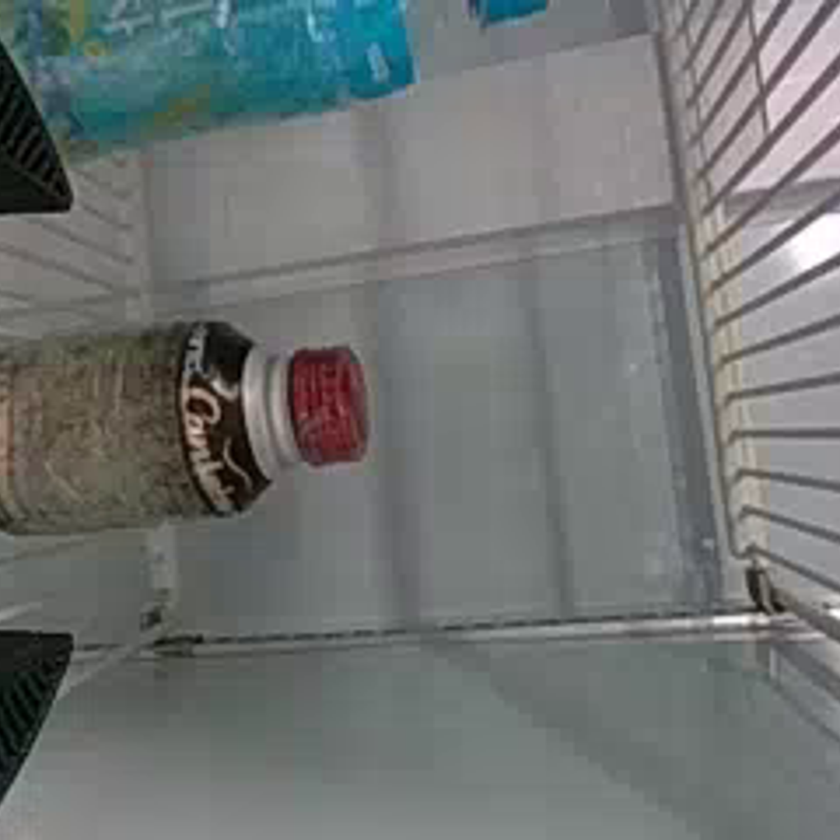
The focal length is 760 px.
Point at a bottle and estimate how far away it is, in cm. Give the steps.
Location: (127, 428)
Edge pixels: (149, 329), (170, 517)
Apparent size = √((170 - 149)² + (517 - 329)²) = 189 px
Physical size ≈ 5.9 cm
Distance from the camera = focal length · physical size / apparent size = 760 · 5.9 / 189 = 23.7 cm
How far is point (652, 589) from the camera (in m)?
0.371
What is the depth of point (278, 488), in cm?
41.3
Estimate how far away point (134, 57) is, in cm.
23.5
